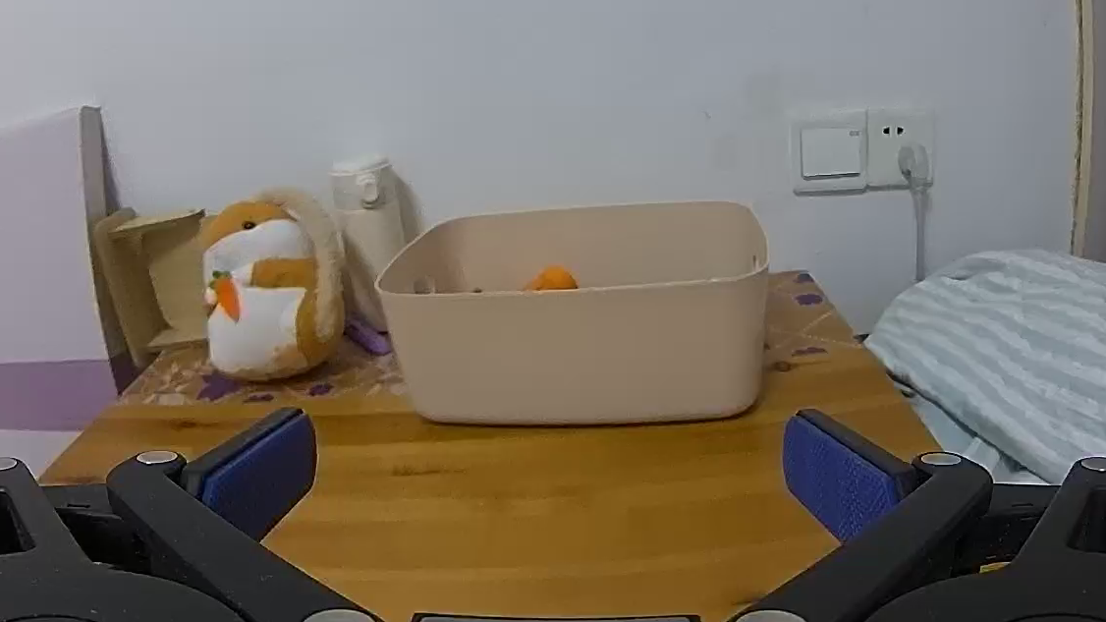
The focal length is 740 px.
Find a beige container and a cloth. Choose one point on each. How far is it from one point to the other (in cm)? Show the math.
Beige container: pixel (659, 334), depth: about 49.6 cm
Cloth: pixel (1063, 361), depth: about 47.4 cm
Gap across the image: about 32.8 cm
Depth gap = 49.6 - 47.4 = 2.2 cm
Total distance = sqrt(gap across the image^2 + depth gap^2) = sqrt(32.8^2 + 2.2^2) = 32.9 cm
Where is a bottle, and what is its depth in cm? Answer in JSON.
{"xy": [364, 183], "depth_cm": 70.4}
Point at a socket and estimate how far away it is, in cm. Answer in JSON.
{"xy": [894, 126], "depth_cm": 74.2}
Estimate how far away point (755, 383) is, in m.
0.525
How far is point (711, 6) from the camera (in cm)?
71.4
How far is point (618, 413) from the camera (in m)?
0.526
